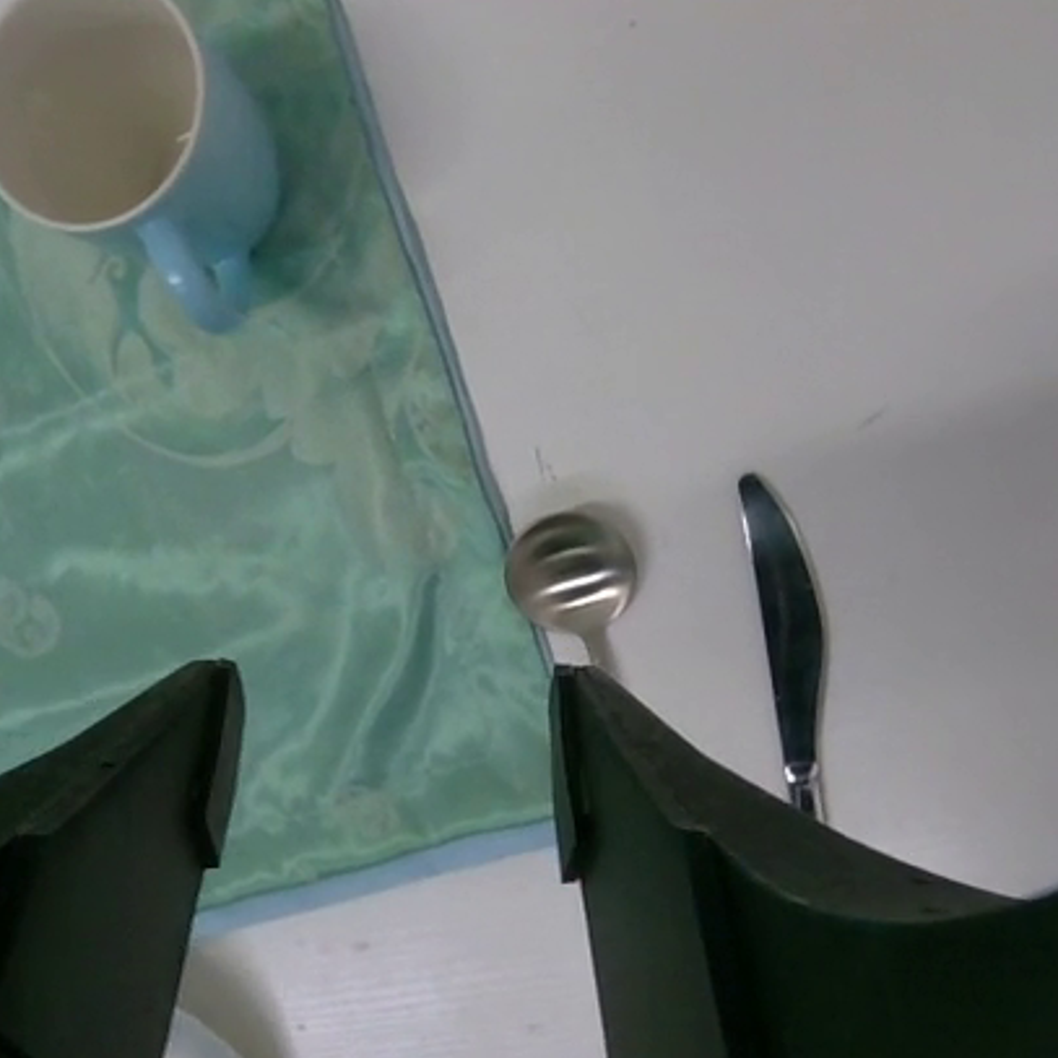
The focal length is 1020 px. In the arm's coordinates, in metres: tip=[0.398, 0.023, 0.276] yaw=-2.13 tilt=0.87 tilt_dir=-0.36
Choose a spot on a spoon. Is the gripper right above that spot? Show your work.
Spoon: at (573, 570)
Where the gripper would land: (566, 592)
Offset right in the image ≈ 0.003 m
Offset up in the image ≈ 0.009 m
Image right, in the arm's axes = (cos(yaw), sin(yaw)) = (cos(-2.13), sin(-2.13)) = (-0.531, -0.848)
Image up, in the arm's axes = (-sin(yaw), cos(yaw)) = (0.848, -0.531)
Move = offset right · image right + offset up · image up = 0.003 · (-0.531, -0.848) + 0.009 · (0.848, -0.531) = (0.006, -0.007) m
Goal = tip + move = (0.398, 0.023) + (0.006, -0.007) = (0.404, 0.016) m
Distance to move = √(0.006² + (-0.007)²) = 0.009 m
Lined up (within 0.02 m)? 0.009 < 0.02, so yes
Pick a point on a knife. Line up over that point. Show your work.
Knife: at (791, 617)
Where the gripper would land: (566, 592)
Offset right in the image ≈ 0.082 m
Offset up in the image ≈ -0.009 m
Image right, in the arm's axes = (cos(yaw), sin(yaw)) = (cos(-2.13), sin(-2.13)) = (-0.531, -0.848)
Image up, in the arm's axes = (-sin(yaw), cos(yaw)) = (0.848, -0.531)
Move = offset right · image right + offset up · image up = 0.082 · (-0.531, -0.848) + (-0.009) · (0.848, -0.531) = (-0.051, -0.065) m
Goal = tip + move = (0.398, 0.023) + (-0.051, -0.065) = (0.347, -0.042) m
Distance to move = √((-0.051)² + (-0.065)²) = 0.083 m
Lined up before the move (within 0.02 m)? 0.083 ≥ 0.02, so no
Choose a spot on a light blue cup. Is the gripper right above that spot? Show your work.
Light blue cup: at (115, 128)
Where the gripper would land: (566, 592)
Offset right in the image ≈ -0.164 m
Offset up in the image ≈ 0.173 m
Image right, in the arm's axes = (cos(yaw), sin(yaw)) = (cos(-2.13), sin(-2.13)) = (-0.531, -0.848)
Image up, in the arm's axes = (-sin(yaw), cos(yaw)) = (0.848, -0.531)
Move = offset right · image right + offset up · image up = -0.164 · (-0.531, -0.848) + 0.173 · (0.848, -0.531) = (0.234, 0.047) m
Goal = tip + move = (0.398, 0.023) + (0.234, 0.047) = (0.632, 0.070) m
Distance to move = √(0.234² + 0.047²) = 0.239 m
Lined up (within 0.02 m)? 0.239 ≥ 0.02, so no
